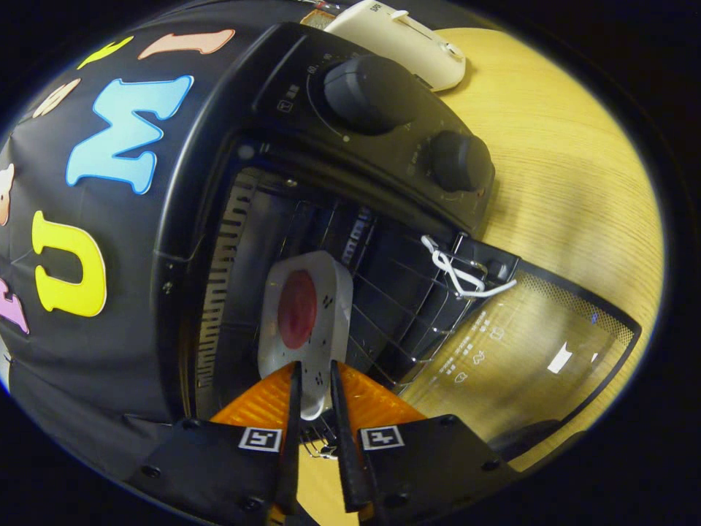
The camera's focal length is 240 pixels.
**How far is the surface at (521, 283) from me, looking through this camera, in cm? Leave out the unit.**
13.4

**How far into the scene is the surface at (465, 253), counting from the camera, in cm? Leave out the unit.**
14.5

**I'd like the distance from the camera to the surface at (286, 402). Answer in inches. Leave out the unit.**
3.3

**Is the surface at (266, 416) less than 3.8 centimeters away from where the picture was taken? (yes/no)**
No.

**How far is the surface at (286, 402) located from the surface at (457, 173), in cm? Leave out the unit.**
14.0

